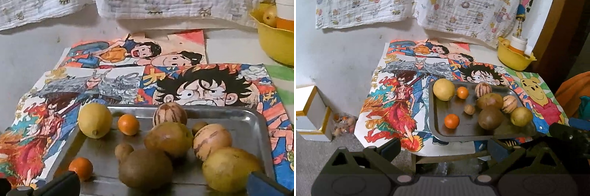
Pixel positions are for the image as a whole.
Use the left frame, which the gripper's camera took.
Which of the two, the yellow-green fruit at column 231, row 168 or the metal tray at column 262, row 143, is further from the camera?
The metal tray lies farther out.
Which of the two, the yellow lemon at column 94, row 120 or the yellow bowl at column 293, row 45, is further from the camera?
The yellow bowl lies farther out.
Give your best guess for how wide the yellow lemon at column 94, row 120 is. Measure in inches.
It's about 2.2 in across.
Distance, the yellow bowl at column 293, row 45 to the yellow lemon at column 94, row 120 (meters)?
Around 0.403 m.
